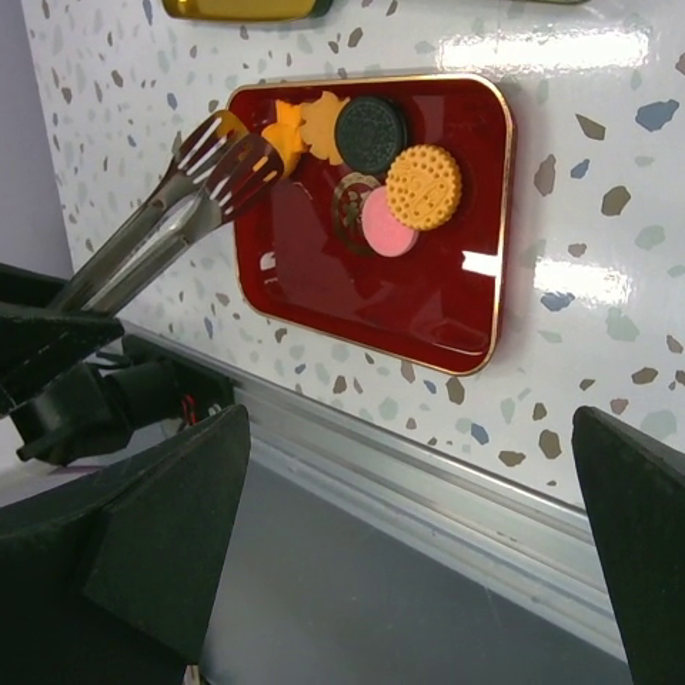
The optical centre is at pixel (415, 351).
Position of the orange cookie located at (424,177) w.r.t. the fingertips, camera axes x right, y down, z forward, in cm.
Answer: (0.7, -11.7, 17.1)
